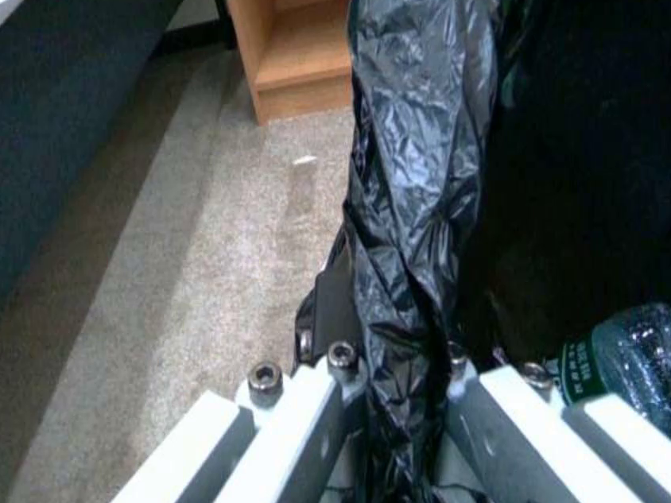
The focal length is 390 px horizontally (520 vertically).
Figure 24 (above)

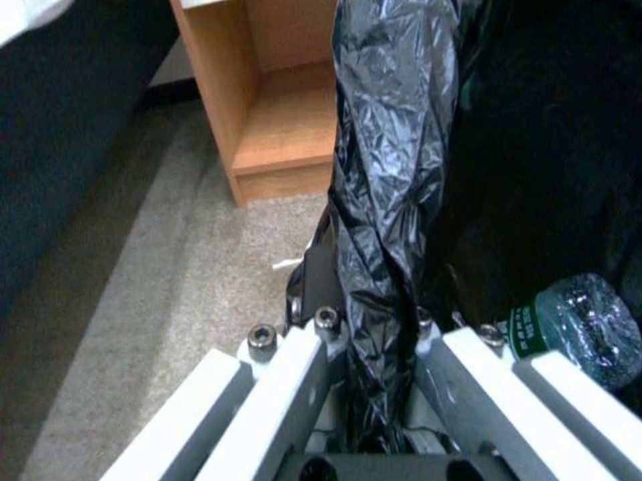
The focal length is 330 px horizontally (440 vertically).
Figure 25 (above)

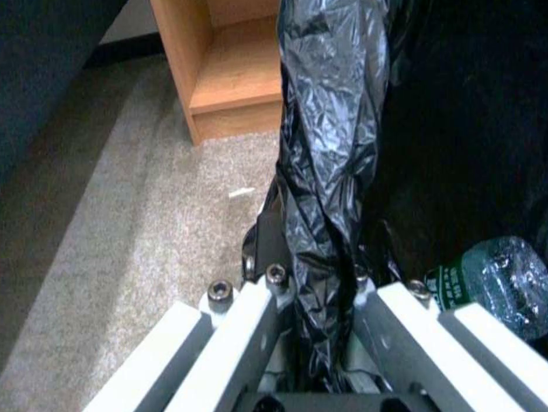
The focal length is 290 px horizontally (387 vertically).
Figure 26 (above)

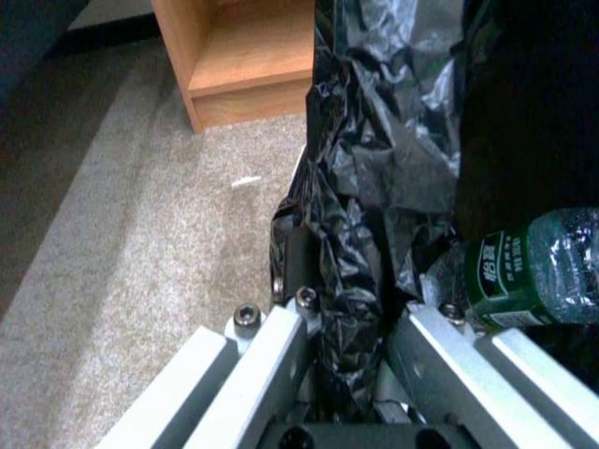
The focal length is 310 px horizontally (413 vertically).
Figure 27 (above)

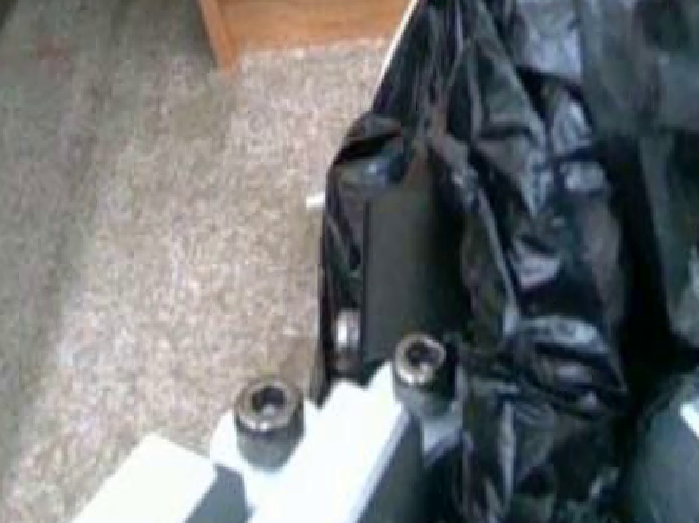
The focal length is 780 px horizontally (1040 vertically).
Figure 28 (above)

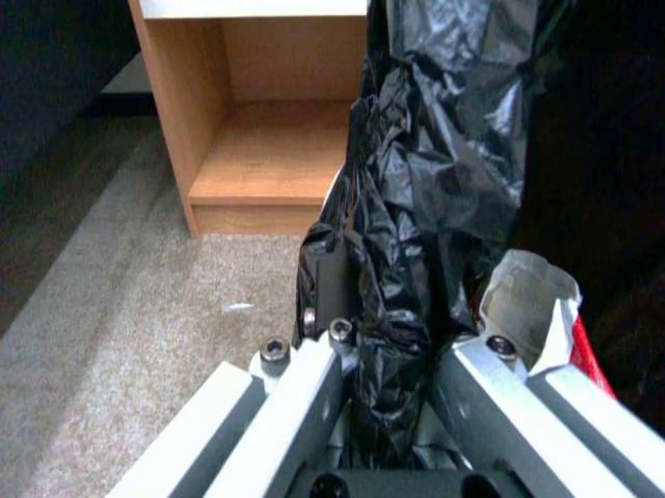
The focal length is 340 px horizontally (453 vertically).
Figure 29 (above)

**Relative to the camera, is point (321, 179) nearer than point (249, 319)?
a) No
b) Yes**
a) No

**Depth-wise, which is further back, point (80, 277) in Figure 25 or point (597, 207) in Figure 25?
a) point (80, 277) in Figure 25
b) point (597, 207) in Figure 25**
a) point (80, 277) in Figure 25

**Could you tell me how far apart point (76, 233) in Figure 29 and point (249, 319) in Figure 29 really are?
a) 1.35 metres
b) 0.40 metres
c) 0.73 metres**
b) 0.40 metres

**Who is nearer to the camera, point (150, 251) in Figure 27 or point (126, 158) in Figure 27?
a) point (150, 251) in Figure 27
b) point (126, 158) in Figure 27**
a) point (150, 251) in Figure 27

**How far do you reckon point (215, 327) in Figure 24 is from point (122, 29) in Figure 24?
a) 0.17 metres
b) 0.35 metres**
b) 0.35 metres

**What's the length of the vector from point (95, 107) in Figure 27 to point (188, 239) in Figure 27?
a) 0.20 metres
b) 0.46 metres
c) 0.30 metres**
b) 0.46 metres

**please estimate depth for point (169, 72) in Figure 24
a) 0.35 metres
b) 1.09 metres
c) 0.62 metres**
b) 1.09 metres

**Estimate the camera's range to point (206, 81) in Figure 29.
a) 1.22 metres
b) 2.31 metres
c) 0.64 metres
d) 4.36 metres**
c) 0.64 metres

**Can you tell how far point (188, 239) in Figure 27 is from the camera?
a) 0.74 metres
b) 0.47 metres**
b) 0.47 metres

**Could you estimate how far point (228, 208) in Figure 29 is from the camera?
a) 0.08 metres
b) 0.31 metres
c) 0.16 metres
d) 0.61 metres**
d) 0.61 metres

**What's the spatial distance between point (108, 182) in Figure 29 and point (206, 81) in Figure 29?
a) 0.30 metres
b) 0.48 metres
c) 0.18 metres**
a) 0.30 metres

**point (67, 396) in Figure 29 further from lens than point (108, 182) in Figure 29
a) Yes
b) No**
b) No

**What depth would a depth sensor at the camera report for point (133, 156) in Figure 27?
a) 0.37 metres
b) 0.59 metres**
b) 0.59 metres

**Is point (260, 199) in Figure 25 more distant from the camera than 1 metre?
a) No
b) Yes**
a) No

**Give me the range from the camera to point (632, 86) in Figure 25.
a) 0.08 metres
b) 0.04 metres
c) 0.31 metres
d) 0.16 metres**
d) 0.16 metres

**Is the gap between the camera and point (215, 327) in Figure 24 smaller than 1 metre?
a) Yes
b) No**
a) Yes

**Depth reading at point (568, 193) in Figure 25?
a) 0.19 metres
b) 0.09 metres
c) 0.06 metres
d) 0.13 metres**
a) 0.19 metres

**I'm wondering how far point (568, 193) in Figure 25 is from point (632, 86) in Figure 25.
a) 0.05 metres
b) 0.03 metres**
a) 0.05 metres

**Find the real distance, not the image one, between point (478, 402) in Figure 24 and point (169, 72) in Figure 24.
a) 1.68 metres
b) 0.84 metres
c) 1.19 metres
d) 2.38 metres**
c) 1.19 metres

